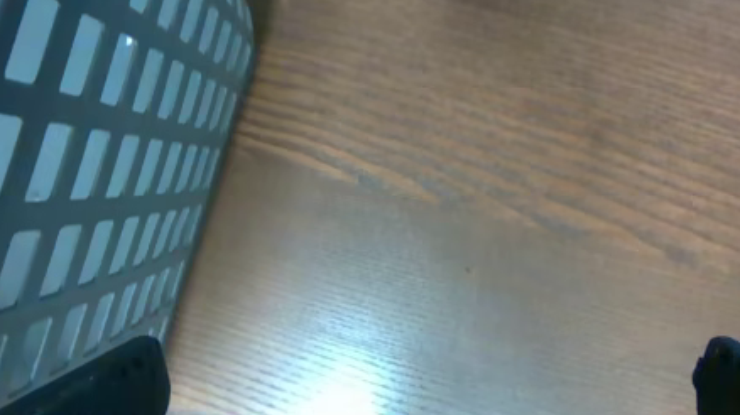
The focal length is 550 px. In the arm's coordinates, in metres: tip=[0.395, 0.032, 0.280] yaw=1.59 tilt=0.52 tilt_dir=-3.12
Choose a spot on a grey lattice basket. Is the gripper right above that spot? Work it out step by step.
Grey lattice basket: at (41, 231)
Where the gripper would land: (423, 251)
Error right in the picture ≈ -0.133 m
Error up in the picture ≈ 0.020 m
Picture right, in the arm's axes = (cos(yaw), sin(yaw)) = (cos(1.59), sin(1.59)) = (-0.019, 1.000)
Picture up, in the arm's axes = (-sin(yaw), cos(yaw)) = (-1.000, -0.019)
Move = error right * picture right + error up * picture up = -0.133 * (-0.019, 1.000) + 0.020 * (-1.000, -0.019) = (-0.017, -0.133) m
New position = tip + move = (0.395, 0.032) + (-0.017, -0.133) = (0.378, -0.101) m
Length of the move = sqrt((-0.017)^2 + (-0.133)^2) = 0.134 m
Lined up (within 0.02 m)? 0.134 >= 0.02, so no
